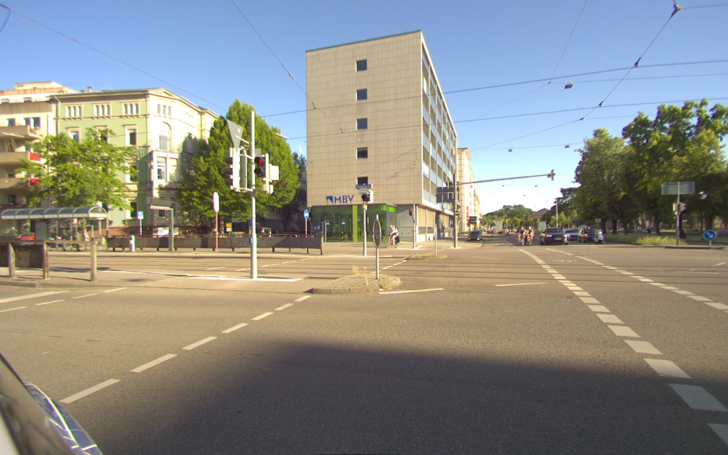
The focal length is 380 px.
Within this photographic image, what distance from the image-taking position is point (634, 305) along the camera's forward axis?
20.9 ft

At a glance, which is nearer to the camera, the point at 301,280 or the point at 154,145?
the point at 301,280

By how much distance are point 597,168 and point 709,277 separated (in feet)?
242

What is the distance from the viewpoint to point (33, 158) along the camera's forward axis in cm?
4145

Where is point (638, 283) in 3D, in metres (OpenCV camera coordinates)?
(6.65, 1.31, 9.00)

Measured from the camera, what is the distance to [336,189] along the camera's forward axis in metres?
44.6

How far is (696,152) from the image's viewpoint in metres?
40.0

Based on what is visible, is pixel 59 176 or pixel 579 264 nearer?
pixel 579 264

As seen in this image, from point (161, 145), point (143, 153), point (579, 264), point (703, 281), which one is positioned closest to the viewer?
point (703, 281)

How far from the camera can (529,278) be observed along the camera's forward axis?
406 inches

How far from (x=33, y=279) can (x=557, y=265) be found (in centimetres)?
1707

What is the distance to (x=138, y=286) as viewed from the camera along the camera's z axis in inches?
379

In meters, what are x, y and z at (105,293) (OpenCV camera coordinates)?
(-5.84, 1.51, 8.74)

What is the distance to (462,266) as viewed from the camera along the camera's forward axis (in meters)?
14.0

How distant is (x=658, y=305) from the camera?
6.27 metres

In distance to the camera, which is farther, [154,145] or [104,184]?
[154,145]

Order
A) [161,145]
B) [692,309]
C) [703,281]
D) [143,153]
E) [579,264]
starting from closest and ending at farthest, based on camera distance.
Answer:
[692,309] < [703,281] < [579,264] < [143,153] < [161,145]

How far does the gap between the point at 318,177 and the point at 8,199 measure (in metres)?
35.2

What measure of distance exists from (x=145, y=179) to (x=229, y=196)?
10.6 meters

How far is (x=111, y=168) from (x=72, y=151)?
11.8ft

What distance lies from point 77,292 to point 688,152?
186ft

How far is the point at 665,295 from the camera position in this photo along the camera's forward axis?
23.6 feet

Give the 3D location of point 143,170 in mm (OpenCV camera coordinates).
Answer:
(-23331, -5866, 41184)
